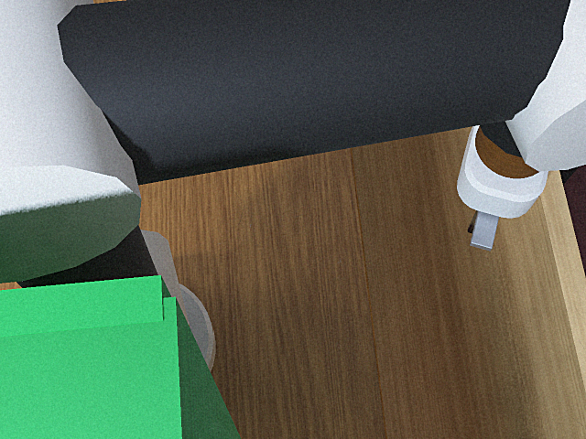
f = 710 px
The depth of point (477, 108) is 31.2 cm.
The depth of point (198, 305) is 63.8 cm.
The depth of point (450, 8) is 29.2 cm.
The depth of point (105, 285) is 18.8 cm.
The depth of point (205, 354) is 62.1 cm.
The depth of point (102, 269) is 36.0 cm.
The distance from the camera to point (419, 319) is 101.6 cm.
